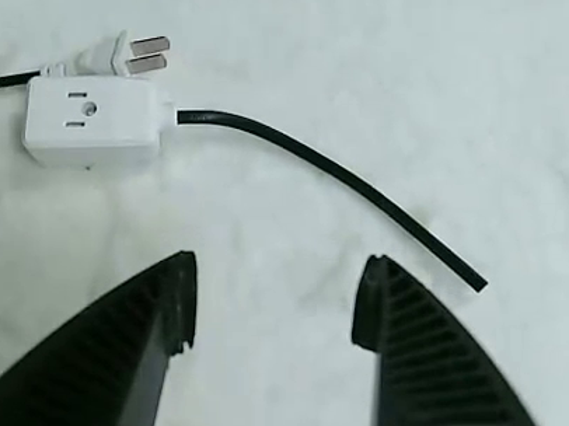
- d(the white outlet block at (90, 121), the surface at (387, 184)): 11 cm
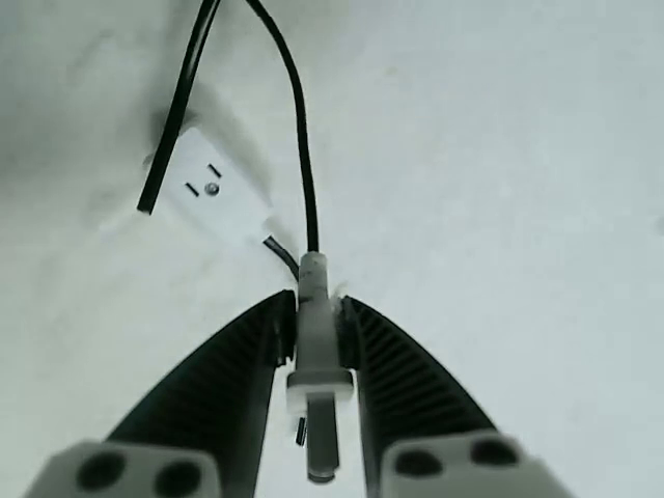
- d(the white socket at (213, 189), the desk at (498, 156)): 13 cm
